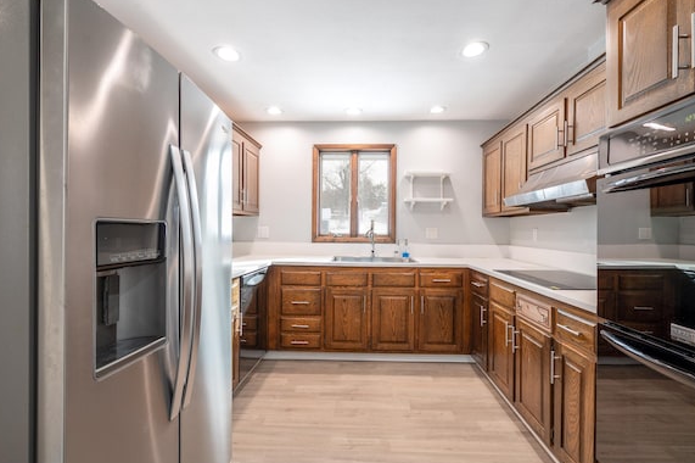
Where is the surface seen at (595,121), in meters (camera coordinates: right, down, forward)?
(1.39, -0.62, 1.97)

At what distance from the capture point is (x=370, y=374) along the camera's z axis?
10.1ft

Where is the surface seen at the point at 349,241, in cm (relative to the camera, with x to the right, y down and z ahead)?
(3, 12, 402)

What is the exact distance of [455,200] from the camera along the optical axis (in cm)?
396

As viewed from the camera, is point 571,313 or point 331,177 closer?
point 571,313

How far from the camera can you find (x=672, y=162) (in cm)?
108

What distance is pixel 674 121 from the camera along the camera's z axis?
44.5 inches

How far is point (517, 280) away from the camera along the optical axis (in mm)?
2256

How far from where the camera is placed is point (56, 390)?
0.80 metres

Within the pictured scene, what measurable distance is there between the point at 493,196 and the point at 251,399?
9.39 ft

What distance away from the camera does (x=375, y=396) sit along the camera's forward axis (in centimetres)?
265

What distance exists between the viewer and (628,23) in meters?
1.39

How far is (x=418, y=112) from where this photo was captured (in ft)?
12.1

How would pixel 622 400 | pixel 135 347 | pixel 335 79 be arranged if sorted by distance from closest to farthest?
pixel 135 347, pixel 622 400, pixel 335 79

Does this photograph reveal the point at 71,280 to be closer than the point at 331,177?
Yes

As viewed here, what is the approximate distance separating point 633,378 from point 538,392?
85cm

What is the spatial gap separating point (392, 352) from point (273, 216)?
1.98 meters

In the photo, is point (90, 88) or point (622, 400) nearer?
point (90, 88)

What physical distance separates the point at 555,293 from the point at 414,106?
2.33 meters

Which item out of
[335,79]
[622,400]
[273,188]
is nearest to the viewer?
[622,400]

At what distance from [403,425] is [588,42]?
2.73 meters

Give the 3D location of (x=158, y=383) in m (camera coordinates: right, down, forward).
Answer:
(-0.59, 0.47, 1.12)

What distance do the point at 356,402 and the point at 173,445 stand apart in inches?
62.0
